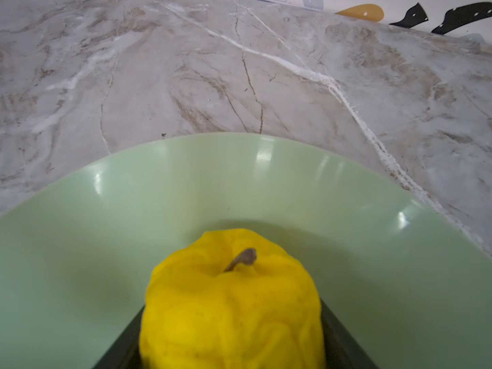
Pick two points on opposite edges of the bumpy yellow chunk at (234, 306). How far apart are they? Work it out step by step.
True span ~ 5.3 cm
Opposite edges: (146, 306), (320, 306)
Span in pixels = 320 - 146 = 174 px
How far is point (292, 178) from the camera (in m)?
0.106
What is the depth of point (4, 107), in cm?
19.7
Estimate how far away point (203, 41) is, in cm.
24.4
